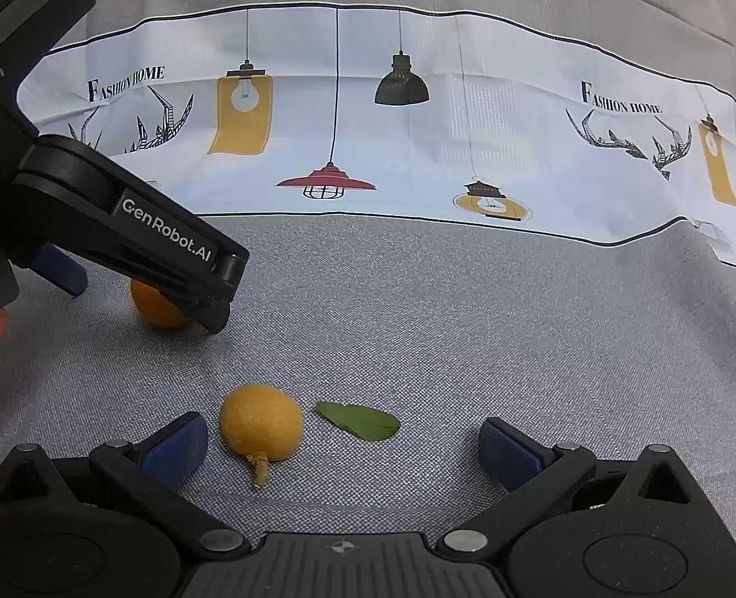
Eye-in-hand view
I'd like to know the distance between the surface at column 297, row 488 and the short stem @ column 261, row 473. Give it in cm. Roughly 1.3 centimeters in a straight line.
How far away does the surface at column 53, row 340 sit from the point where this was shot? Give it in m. Roughly 0.173 meters from the viewpoint.
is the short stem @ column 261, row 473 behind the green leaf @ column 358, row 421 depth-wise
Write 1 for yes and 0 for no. 0
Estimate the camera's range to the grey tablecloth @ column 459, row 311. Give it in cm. About 20.9 centimeters from the camera.
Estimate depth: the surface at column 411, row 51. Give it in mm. It's roughly 397 millimeters from the lens.
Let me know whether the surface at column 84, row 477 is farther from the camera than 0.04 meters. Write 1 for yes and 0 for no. 1
